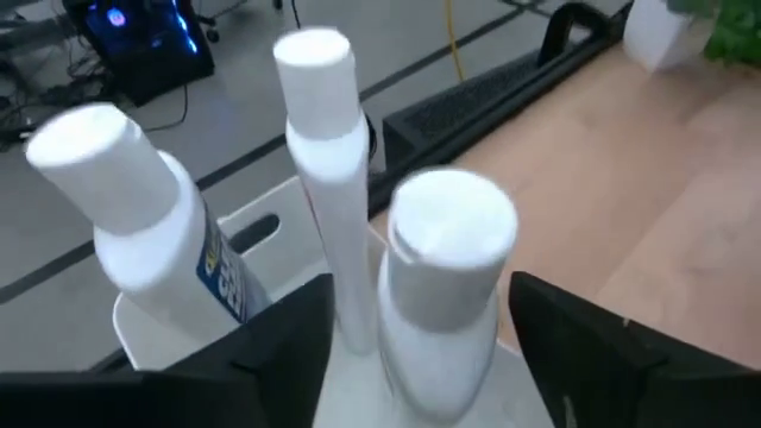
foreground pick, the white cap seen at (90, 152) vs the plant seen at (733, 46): white cap
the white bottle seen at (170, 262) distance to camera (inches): 5
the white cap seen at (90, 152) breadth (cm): 3
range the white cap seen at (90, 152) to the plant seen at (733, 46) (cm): 48
